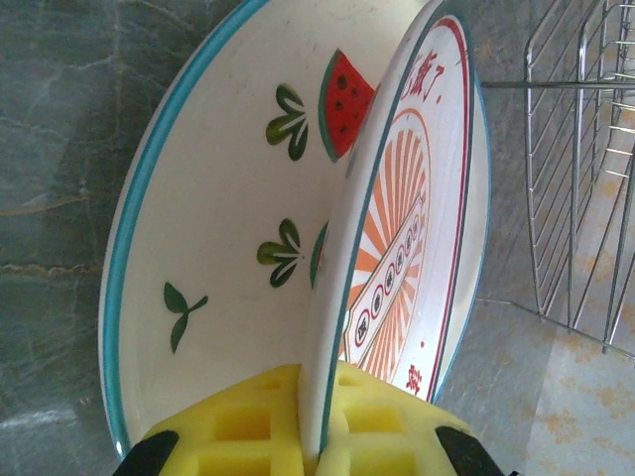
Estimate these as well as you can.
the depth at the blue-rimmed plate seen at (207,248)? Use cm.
Around 10.3 centimetres.
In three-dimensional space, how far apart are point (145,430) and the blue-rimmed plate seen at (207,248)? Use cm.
~4.6 centimetres
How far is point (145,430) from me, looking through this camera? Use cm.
The depth is 9.0 centimetres.
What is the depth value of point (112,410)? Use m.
Around 0.079 metres.
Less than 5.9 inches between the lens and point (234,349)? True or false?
True
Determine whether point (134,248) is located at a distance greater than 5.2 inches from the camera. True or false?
False
